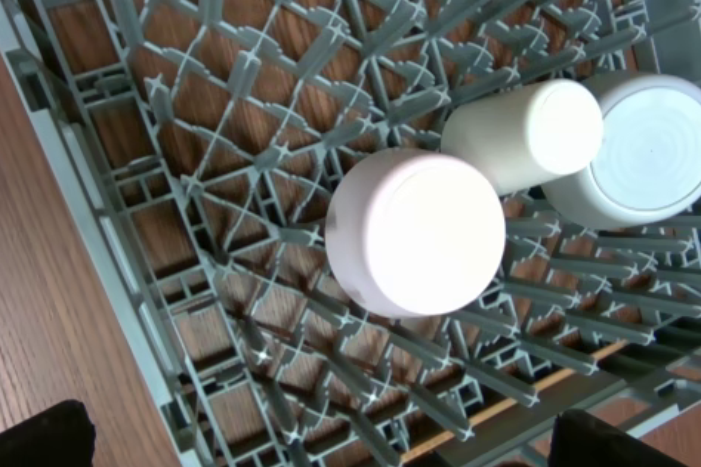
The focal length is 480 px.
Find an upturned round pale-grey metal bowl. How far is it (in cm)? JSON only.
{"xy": [648, 145], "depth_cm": 31.9}
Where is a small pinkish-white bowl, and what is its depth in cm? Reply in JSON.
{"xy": [414, 231], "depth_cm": 28.9}
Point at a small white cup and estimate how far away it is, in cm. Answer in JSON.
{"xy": [522, 132], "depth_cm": 28.8}
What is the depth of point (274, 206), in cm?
34.9
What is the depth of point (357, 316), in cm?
37.6
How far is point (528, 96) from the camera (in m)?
0.290
